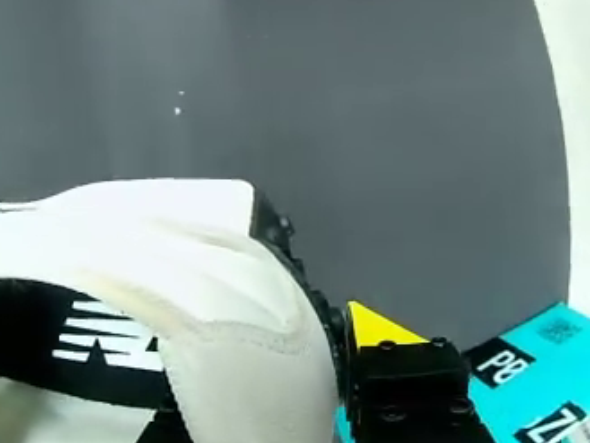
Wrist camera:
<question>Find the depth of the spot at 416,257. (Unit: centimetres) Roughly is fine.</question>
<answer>The range from the camera to the spot at 416,257 is 32 centimetres.</answer>
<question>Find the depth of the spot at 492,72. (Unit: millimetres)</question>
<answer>Looking through the camera, the spot at 492,72 is about 296 millimetres away.</answer>
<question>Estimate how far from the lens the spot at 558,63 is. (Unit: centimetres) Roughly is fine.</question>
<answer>The camera sees the spot at 558,63 at a depth of 29 centimetres.</answer>
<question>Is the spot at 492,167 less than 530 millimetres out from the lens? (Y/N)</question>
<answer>Y</answer>
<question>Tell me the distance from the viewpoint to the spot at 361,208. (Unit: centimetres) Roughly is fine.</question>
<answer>The camera sees the spot at 361,208 at a depth of 31 centimetres.</answer>
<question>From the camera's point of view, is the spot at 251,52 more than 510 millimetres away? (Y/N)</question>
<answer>N</answer>
